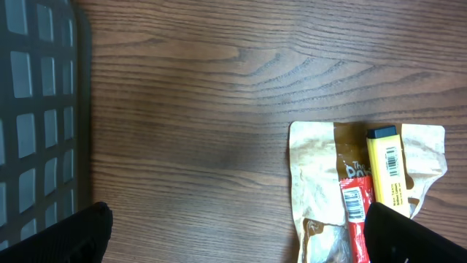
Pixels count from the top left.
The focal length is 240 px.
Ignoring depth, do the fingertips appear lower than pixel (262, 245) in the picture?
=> no
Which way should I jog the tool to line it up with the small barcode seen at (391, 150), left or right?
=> right
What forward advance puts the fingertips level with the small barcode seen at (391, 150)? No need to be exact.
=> roughly 4 in
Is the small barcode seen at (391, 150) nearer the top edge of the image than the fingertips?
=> yes
